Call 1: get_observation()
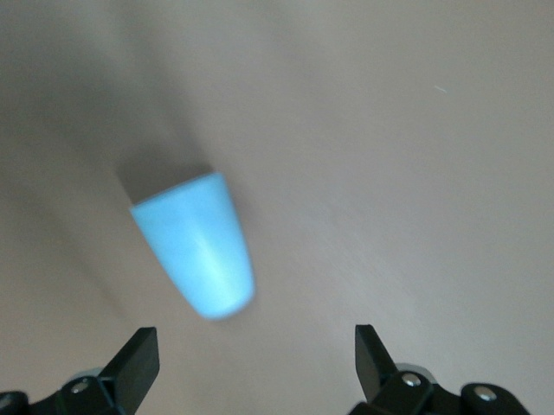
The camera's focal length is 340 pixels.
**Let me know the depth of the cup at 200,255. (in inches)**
9.8 inches

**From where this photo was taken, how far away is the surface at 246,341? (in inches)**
12.8 inches

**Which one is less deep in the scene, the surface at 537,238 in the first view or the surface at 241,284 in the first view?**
the surface at 241,284 in the first view

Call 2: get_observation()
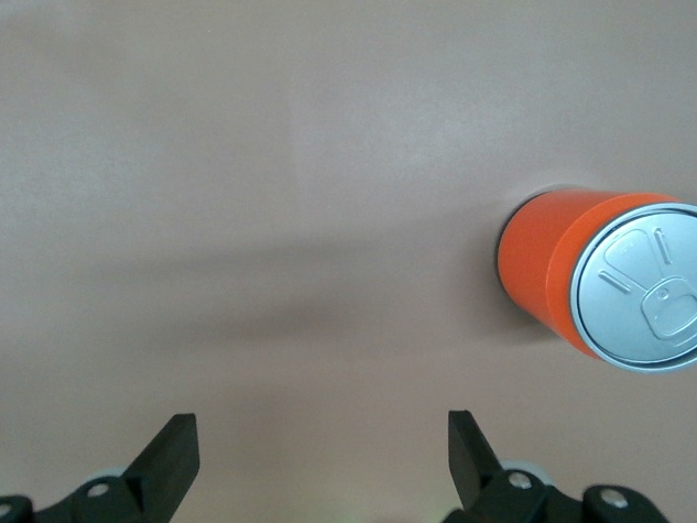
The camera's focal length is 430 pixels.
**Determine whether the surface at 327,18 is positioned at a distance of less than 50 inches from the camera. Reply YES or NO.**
YES

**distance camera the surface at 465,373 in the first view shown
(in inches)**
13.8 inches

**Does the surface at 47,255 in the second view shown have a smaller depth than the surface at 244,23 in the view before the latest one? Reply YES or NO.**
NO

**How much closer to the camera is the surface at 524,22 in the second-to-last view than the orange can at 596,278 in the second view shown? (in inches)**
3.3 inches

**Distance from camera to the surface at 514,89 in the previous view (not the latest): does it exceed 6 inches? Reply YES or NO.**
YES

